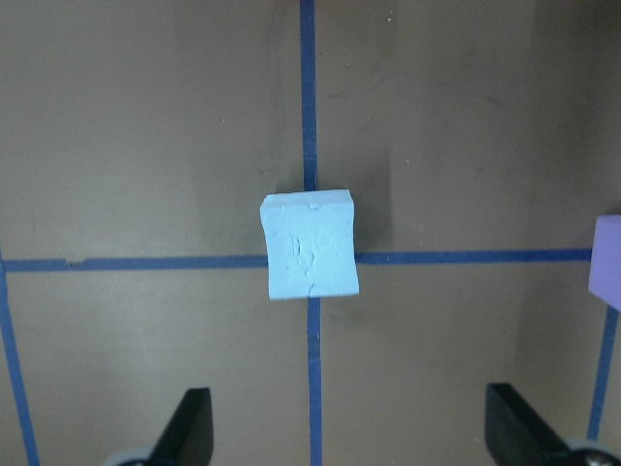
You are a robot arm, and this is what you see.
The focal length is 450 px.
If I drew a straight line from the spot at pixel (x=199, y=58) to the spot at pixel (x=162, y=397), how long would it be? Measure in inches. 10.5
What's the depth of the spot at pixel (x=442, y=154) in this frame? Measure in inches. 12.8
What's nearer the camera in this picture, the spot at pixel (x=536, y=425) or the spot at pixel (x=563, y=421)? spot at pixel (x=536, y=425)
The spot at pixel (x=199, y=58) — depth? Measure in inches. 12.2
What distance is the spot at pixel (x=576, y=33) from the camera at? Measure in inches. 12.0
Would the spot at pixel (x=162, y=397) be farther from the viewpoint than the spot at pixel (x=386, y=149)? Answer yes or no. yes
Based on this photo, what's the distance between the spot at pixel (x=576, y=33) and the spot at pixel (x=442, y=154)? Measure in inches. 4.7
